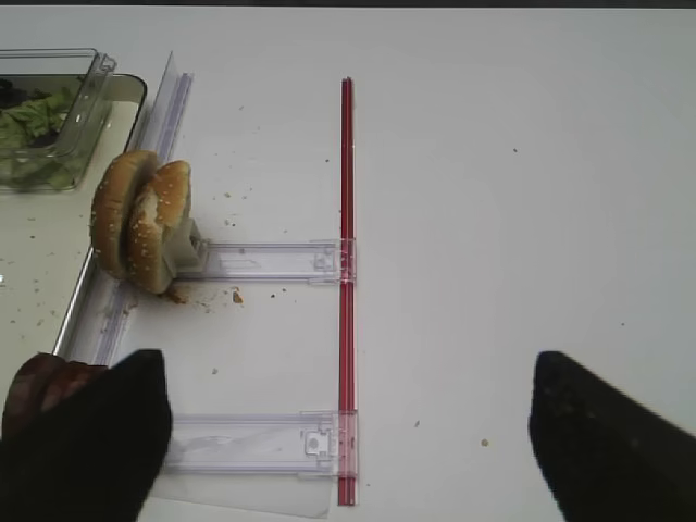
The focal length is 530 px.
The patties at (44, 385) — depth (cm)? about 27.5 cm
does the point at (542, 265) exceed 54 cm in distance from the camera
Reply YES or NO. NO
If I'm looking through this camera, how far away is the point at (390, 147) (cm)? about 48.9 cm
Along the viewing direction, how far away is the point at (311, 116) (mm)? about 513 mm
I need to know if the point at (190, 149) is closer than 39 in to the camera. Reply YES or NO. YES
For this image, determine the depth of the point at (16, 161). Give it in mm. about 432 mm
